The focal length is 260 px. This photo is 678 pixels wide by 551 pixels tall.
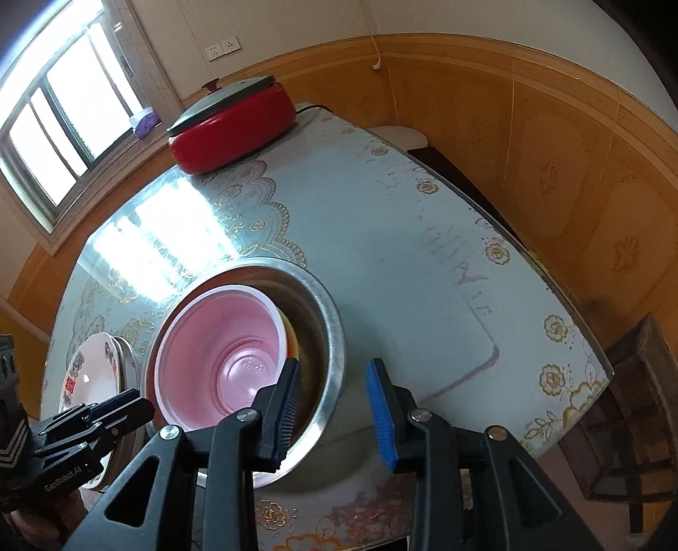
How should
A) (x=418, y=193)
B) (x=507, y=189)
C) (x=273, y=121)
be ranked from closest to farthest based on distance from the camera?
(x=418, y=193)
(x=273, y=121)
(x=507, y=189)

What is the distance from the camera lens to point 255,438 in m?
0.070

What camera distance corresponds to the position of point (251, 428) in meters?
0.071

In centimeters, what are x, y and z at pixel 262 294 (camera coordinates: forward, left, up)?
(16.4, 4.6, 0.1)

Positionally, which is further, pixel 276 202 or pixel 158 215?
pixel 158 215

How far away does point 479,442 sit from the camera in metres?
0.064

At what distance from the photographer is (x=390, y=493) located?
0.444ft

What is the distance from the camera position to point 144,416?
0.449ft

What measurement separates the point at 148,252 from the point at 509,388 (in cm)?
54.3

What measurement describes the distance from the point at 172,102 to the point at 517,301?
5.039 feet

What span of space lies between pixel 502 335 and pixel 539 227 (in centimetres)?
90.9

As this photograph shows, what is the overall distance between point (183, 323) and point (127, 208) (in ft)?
2.499

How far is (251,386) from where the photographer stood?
0.181 m

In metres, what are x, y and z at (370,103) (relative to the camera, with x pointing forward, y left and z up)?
(1.215, -0.215, 1.120)

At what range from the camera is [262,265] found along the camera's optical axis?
19.5 cm

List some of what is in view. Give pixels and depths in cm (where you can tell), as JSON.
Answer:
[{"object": "steel bowl", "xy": [335, 339], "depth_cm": 14.5}, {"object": "red bowl", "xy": [220, 352], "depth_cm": 19.4}, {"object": "wooden stool", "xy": [627, 424]}]

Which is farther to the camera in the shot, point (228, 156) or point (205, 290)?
point (228, 156)

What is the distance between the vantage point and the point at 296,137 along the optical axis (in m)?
0.473
